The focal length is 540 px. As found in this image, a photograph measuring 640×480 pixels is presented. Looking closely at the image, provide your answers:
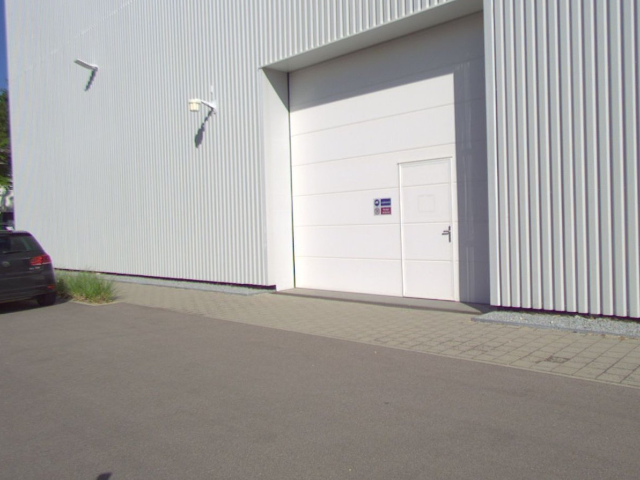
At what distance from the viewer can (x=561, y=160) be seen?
632cm

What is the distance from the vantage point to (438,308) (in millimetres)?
8468

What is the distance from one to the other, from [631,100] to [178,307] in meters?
7.80

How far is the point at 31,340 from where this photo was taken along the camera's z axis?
25.5ft

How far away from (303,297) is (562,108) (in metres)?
5.69

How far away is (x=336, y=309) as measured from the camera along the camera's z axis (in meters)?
8.61

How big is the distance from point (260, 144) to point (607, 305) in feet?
23.2

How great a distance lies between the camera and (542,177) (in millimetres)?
6545

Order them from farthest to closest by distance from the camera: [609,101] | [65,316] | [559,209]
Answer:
[65,316]
[559,209]
[609,101]

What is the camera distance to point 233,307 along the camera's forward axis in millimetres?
9475

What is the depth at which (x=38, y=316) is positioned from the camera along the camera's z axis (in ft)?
32.5

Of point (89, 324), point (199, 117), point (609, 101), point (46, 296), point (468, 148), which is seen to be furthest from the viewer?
point (199, 117)

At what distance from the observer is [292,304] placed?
9.16m

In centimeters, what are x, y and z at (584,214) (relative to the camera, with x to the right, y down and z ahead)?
(321, -30, 615)

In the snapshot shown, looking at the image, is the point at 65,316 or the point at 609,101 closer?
the point at 609,101

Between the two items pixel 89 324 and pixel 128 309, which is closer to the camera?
pixel 89 324

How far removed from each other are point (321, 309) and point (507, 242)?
3.17m

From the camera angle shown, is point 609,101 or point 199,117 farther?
point 199,117

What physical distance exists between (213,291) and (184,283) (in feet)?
7.06

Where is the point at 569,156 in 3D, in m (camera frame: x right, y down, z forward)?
(3.06, -0.99, 6.23)

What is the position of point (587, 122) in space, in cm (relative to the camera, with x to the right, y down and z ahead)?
(323, -138, 610)

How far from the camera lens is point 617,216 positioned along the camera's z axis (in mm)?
5903

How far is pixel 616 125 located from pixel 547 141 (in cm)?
83
